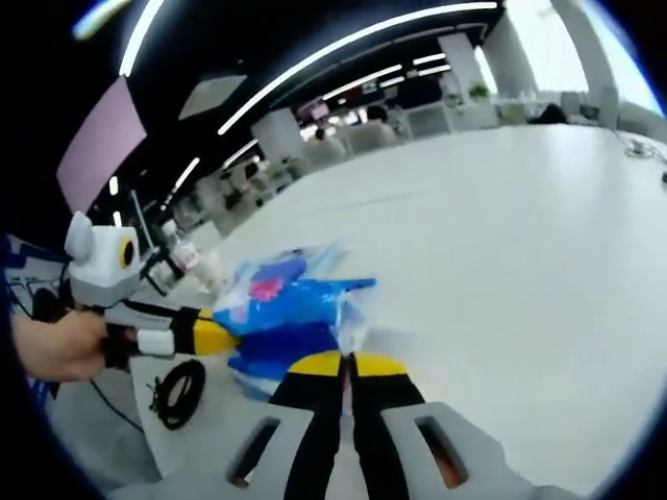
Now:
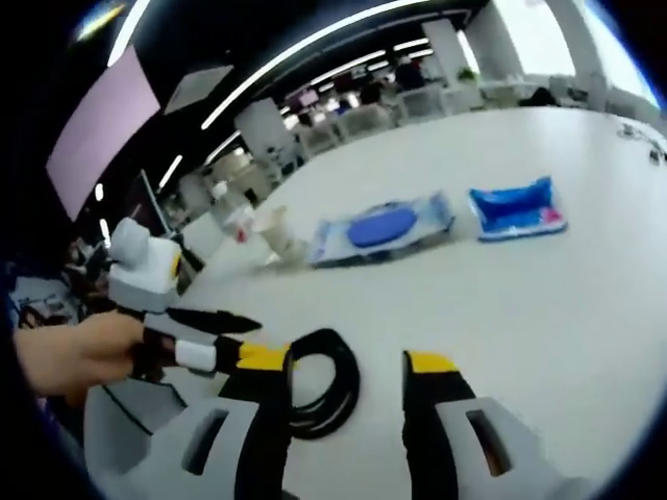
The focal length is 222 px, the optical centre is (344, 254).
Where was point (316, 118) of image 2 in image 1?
[327, 131]
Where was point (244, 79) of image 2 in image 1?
[259, 89]
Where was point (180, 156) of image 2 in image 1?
[198, 159]
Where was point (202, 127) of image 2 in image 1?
[219, 133]
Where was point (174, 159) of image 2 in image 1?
[190, 162]
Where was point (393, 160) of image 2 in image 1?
[345, 192]
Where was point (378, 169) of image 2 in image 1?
[328, 201]
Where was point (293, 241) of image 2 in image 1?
[214, 277]
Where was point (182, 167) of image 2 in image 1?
[199, 170]
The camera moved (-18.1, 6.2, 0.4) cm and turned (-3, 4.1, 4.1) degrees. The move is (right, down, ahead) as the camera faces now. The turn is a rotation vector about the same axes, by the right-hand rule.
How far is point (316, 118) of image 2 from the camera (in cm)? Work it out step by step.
Match in image 1: (327, 131)
Lens distortion: too large to triangulate
Depth by eye ~ 287.3 cm
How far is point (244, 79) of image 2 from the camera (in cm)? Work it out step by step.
Match in image 1: (259, 89)
Lens distortion: too large to triangulate
Depth by eye ~ 295.4 cm
